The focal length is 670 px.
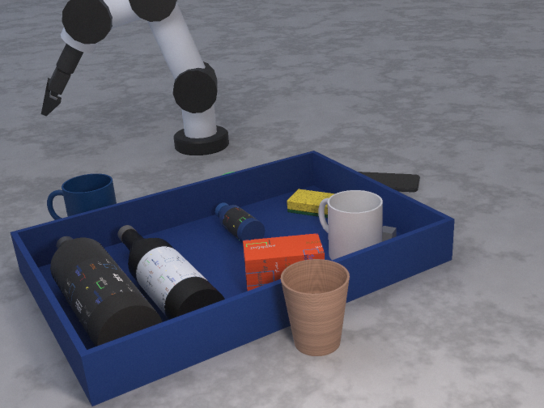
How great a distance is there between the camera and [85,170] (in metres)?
1.560

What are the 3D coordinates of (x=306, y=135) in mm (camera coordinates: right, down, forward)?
(87, -172, 1695)

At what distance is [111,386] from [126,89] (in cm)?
151.9

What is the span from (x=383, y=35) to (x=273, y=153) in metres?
1.403

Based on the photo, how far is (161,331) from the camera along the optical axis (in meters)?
0.845

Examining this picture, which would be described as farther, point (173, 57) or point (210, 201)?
point (173, 57)

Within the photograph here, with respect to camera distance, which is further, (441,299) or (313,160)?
(313,160)

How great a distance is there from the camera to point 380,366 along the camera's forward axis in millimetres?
864

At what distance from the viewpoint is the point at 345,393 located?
0.821m

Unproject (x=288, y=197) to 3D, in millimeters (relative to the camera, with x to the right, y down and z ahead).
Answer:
(33, -14, 1353)

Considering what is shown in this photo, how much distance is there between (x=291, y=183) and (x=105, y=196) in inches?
14.60

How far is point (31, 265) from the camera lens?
1009 millimetres

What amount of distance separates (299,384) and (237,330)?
0.389ft

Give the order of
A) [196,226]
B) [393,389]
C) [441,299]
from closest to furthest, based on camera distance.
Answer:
[393,389], [441,299], [196,226]

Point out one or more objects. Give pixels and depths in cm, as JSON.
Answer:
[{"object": "cup", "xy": [316, 310], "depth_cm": 84.8}, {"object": "sponge", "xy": [308, 202], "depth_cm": 126.2}, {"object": "bottle", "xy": [240, 223], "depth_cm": 116.5}]

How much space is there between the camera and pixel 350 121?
1.775 m

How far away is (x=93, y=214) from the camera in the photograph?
116.9 centimetres

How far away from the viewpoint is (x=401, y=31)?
2.826m
